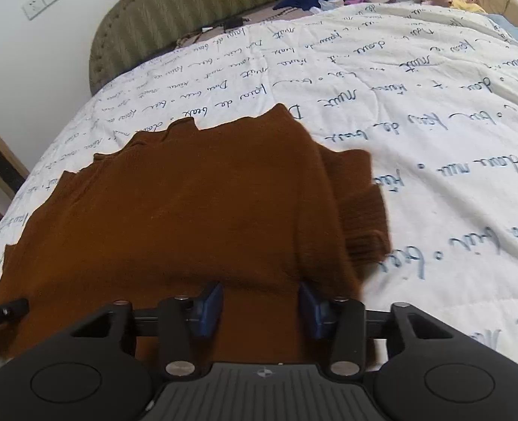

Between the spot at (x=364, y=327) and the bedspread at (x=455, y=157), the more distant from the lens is the bedspread at (x=455, y=157).
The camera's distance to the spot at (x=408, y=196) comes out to 18.2 cm.
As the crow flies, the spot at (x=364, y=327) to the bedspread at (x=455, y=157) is 18.8 cm.
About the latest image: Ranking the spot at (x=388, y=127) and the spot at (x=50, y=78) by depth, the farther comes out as the spot at (x=50, y=78).
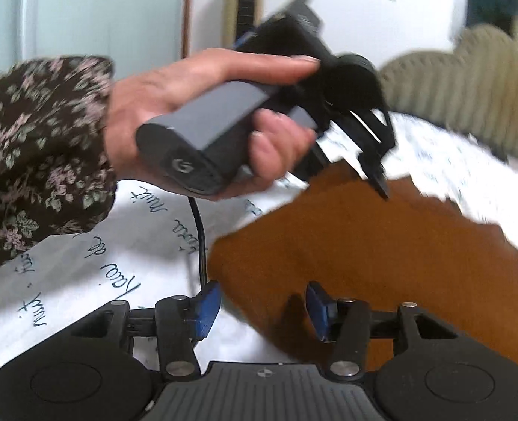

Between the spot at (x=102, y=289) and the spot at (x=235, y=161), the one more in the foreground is the spot at (x=235, y=161).
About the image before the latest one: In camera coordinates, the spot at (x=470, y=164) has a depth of 17.6 cm.
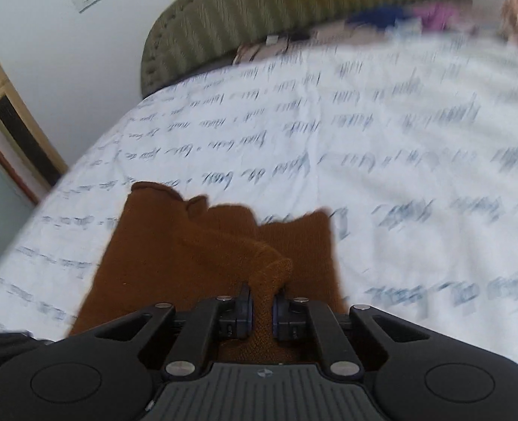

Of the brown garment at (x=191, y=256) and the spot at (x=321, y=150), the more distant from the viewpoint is the spot at (x=321, y=150).
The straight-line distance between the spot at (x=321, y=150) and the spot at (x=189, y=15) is 98.4 cm.
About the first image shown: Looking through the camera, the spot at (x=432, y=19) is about 36.2 cm away.
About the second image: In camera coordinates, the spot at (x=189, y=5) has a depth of 94.4 cm.
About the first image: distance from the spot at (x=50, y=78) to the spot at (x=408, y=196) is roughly 130.5 cm
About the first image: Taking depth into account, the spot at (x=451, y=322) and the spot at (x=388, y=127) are 18.0 cm apart.
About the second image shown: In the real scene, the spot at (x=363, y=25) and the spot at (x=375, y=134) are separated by 103.3 cm, point to point.
